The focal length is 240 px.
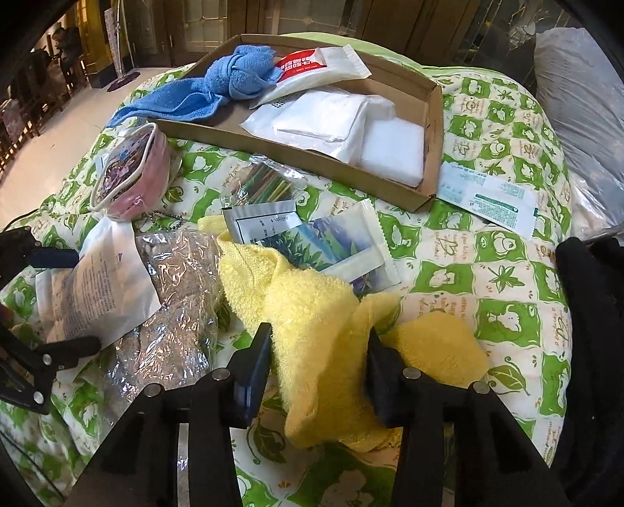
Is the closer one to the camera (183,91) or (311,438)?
(311,438)

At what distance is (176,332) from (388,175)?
0.21 m

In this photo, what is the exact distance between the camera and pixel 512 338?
9.4cm

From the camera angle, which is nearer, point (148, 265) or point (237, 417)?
point (237, 417)

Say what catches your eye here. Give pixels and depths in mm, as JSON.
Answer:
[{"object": "blue towel", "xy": [218, 90], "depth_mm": 188}, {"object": "floral wipe packet", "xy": [351, 250], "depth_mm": 161}, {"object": "shallow cardboard tray", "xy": [296, 156], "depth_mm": 185}, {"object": "yellow towel", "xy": [324, 312], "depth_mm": 95}]

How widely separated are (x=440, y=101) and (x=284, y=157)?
0.20 m

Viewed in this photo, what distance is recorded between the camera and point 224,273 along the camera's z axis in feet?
0.42

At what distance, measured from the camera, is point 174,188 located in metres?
0.17

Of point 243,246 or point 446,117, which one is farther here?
point 446,117

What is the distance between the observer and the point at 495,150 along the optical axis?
198 millimetres

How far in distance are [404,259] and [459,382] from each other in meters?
0.12

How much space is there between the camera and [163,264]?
140 mm

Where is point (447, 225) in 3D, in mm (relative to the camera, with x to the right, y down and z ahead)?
(119, -38, 194)

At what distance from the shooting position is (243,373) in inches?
3.09

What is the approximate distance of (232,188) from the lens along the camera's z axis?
0.583 feet

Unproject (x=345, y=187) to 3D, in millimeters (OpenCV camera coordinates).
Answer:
(26, -71, 205)

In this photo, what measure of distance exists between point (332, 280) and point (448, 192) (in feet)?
0.56

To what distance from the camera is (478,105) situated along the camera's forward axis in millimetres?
211
